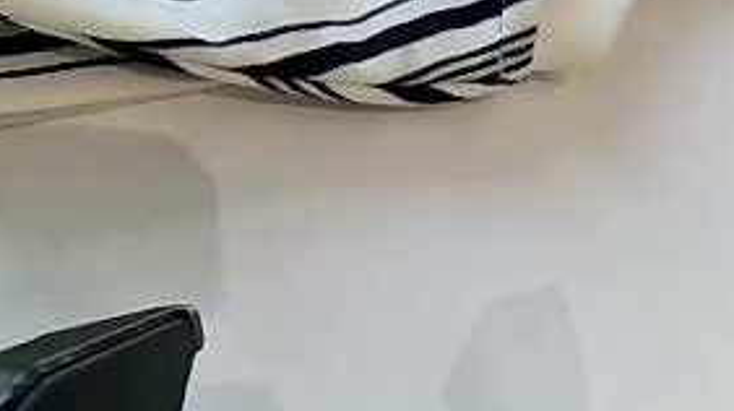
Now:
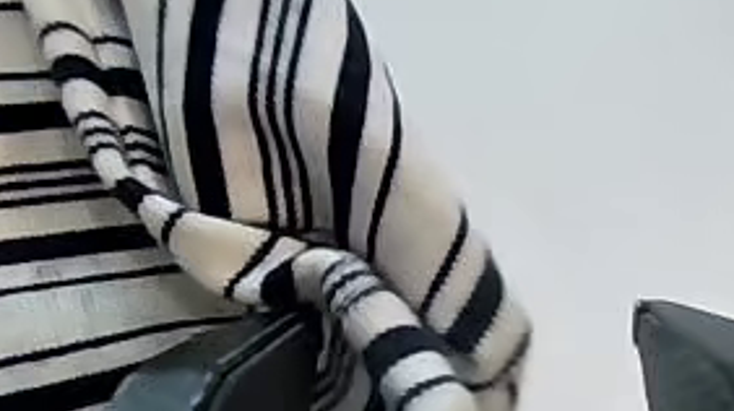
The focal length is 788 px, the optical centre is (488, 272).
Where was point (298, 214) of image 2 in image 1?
moved
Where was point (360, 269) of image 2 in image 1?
moved
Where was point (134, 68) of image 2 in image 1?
moved
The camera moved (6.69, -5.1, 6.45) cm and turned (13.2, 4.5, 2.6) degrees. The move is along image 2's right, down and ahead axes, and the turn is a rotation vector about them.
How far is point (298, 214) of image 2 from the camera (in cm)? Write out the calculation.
Same point in image 1: it moved, so can't triangulate
Depth ≈ 10.6 cm
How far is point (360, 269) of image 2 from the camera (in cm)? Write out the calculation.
Same point in image 1: it moved, so can't triangulate
Depth ≈ 10.0 cm
